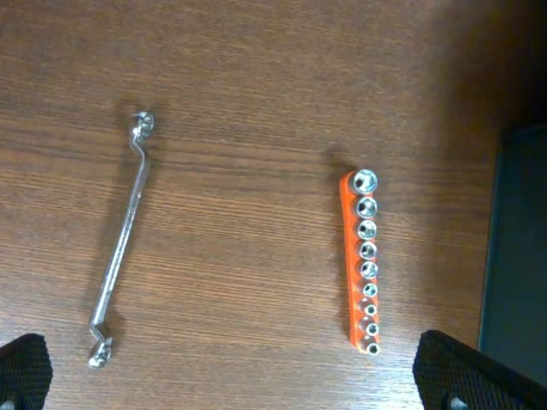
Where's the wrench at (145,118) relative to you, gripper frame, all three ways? Left 2.2 inches, up 0.8 inches and forward 7.0 inches.
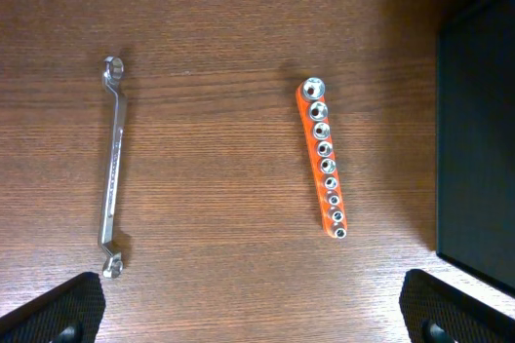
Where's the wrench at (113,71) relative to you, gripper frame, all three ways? Left 4.0 inches, up 1.6 inches and forward 6.5 inches.
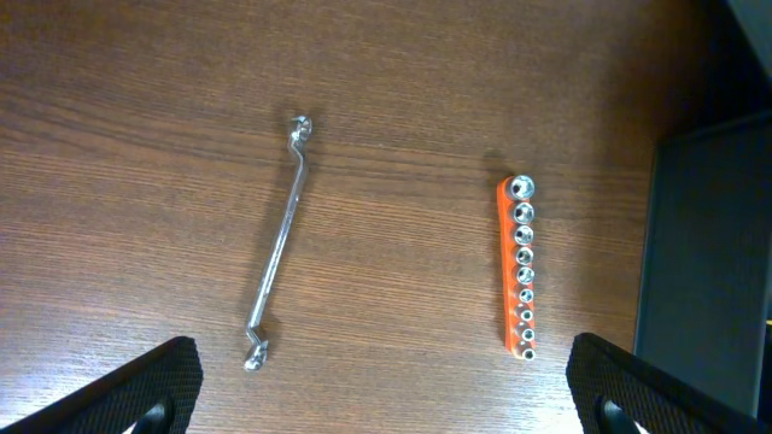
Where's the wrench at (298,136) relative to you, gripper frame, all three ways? Left 2.2 inches, up 0.4 inches and forward 6.9 inches.
